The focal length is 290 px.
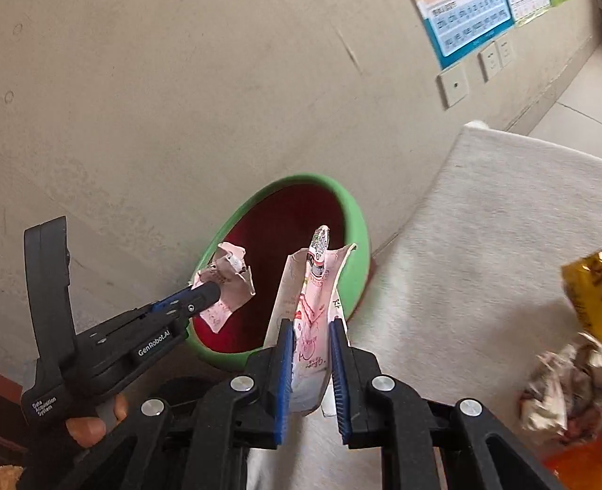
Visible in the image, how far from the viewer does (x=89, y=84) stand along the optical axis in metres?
0.279

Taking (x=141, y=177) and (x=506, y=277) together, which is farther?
(x=141, y=177)

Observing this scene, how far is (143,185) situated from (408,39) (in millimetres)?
547

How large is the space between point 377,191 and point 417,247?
37.9cm

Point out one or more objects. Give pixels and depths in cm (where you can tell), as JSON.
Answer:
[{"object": "yellow wrapper", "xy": [590, 294]}, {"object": "white cloth", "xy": [519, 223], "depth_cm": 20.4}, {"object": "flattened pink-and-white carton", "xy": [308, 298]}]

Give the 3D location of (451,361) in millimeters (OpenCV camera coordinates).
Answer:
(112, 86, 183)

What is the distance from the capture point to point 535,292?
16.9 centimetres

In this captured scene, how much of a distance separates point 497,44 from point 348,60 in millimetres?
487

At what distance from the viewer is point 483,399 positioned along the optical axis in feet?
0.503

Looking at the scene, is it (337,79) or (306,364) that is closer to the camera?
(306,364)

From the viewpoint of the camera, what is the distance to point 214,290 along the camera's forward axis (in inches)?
9.07

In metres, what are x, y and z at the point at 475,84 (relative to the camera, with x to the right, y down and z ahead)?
(0.431, -0.407, 0.544)

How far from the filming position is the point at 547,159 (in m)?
0.212

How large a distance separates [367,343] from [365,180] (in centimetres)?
42.2

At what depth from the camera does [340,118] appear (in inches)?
18.90

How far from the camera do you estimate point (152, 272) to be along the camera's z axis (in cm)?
49.4

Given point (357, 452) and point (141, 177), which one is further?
point (141, 177)

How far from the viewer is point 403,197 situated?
0.651m
